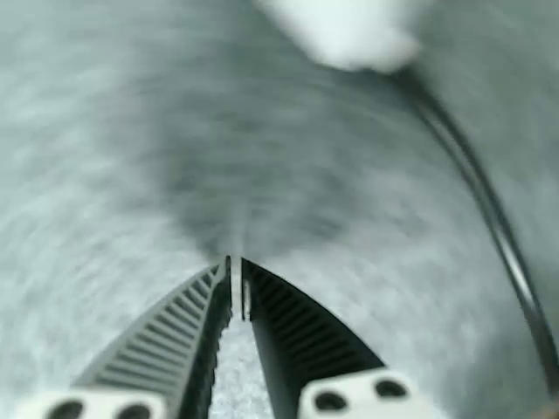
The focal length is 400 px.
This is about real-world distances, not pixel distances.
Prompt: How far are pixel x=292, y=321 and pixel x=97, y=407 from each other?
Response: 43 millimetres

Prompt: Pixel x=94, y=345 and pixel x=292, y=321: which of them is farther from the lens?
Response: pixel x=94, y=345

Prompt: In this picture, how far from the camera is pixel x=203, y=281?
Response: 104 millimetres

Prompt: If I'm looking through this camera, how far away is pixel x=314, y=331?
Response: 90 millimetres

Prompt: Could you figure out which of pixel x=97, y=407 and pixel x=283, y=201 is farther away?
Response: pixel x=283, y=201

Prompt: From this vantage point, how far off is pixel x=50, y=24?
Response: 92 millimetres

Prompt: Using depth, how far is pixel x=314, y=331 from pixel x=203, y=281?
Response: 32 millimetres

